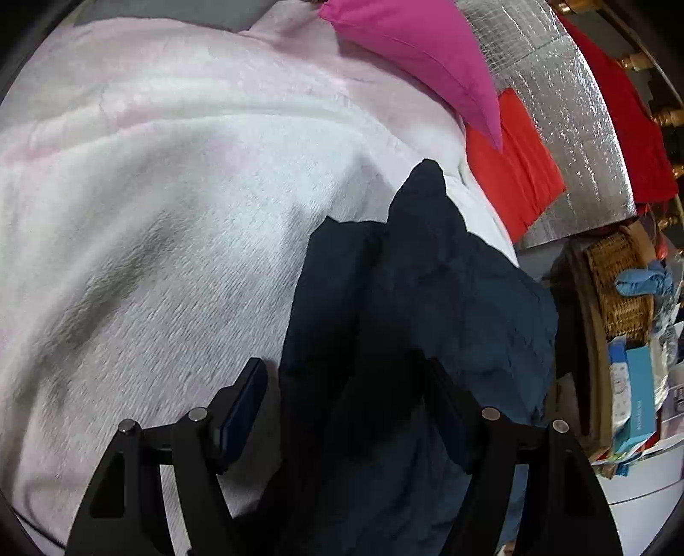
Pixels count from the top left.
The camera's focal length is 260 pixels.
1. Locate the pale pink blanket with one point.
<163, 180>
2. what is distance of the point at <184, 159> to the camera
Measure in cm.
11.2 cm
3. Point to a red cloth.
<517, 163>
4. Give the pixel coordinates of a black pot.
Not in view
